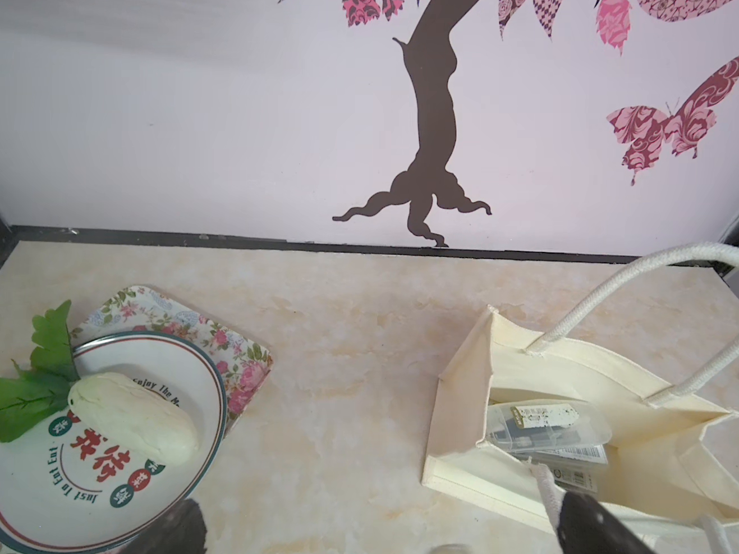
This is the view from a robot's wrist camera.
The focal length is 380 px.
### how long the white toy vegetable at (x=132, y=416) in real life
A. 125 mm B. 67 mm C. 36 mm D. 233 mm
A.

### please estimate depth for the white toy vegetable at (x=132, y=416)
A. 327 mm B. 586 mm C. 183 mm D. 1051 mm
A.

